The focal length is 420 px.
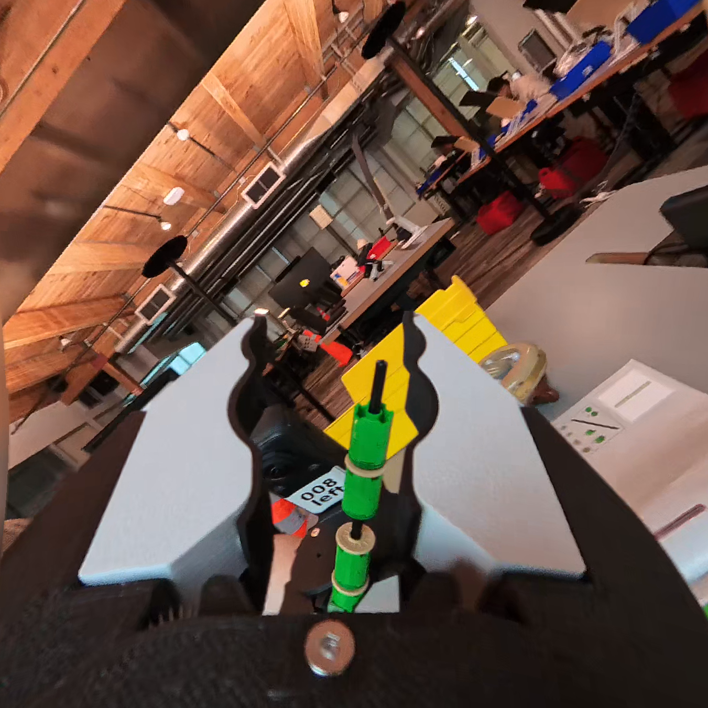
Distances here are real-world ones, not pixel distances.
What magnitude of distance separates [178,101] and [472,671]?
3.27 metres

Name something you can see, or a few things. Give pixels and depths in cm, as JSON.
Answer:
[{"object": "stalk", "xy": [360, 488], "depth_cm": 17.5}]

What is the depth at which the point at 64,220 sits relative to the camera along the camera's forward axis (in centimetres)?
280.2

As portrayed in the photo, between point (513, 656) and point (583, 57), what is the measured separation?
3.20 metres

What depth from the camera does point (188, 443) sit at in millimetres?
82

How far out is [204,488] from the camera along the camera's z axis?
73mm

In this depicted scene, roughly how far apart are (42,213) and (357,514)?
3.52m

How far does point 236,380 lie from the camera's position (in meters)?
0.10

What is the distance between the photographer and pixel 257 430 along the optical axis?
21.7 centimetres

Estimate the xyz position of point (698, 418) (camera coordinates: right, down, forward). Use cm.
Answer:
(23.2, 4.5, 29.7)

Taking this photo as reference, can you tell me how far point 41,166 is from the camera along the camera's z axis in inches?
106.55

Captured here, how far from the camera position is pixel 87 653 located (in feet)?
0.17

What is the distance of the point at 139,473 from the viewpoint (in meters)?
0.08

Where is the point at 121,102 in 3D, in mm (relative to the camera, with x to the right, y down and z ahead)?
(-1498, -1598, 2627)
